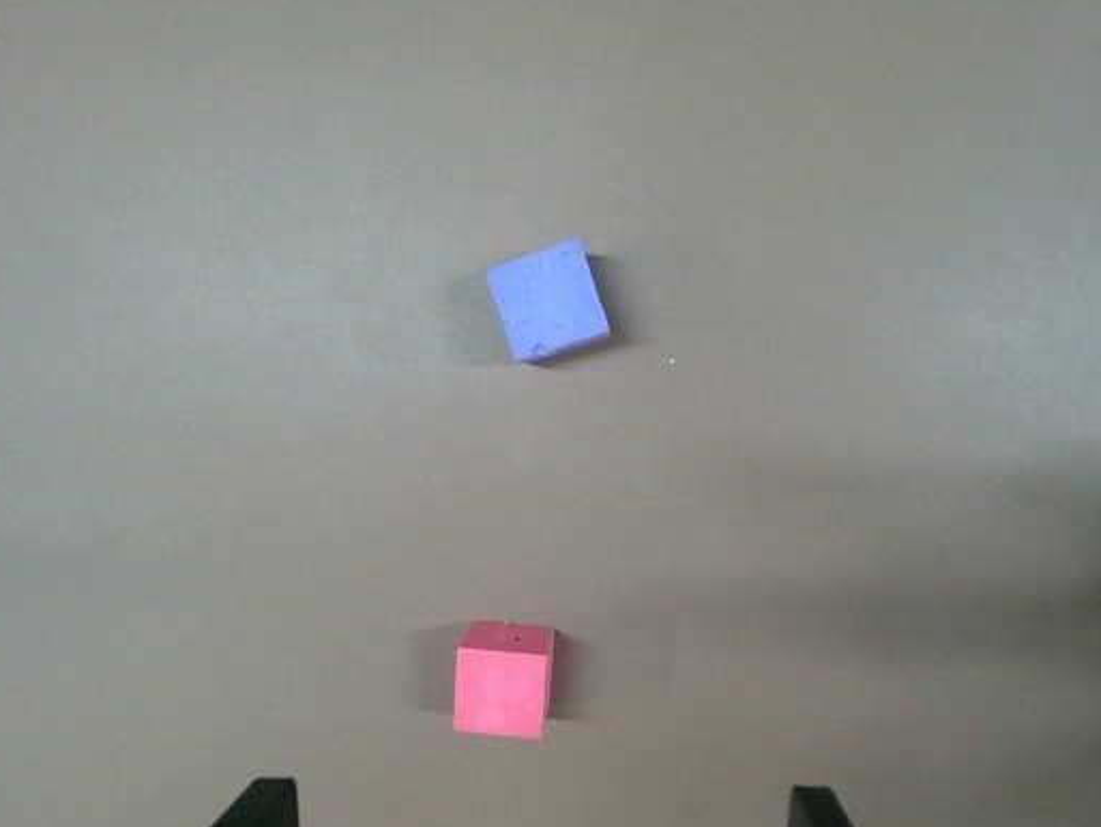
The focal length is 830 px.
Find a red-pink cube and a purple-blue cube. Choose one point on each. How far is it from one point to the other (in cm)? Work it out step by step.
Red-pink cube: pixel (505, 684), depth ~ 54.6 cm
Purple-blue cube: pixel (546, 303), depth ~ 50.6 cm
Difference in the image plane ~ 24.1 cm
Depth difference = 54.6 - 50.6 = 4.0 cm
Total distance = sqrt(difference in the image plane**2 + depth difference**2) = sqrt(24.1**2 + 4.0**2) = 24.4 cm
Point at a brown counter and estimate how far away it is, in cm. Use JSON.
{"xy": [977, 316], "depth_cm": 55.8}
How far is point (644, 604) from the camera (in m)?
0.597
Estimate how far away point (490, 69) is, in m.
0.538
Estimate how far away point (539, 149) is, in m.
0.545
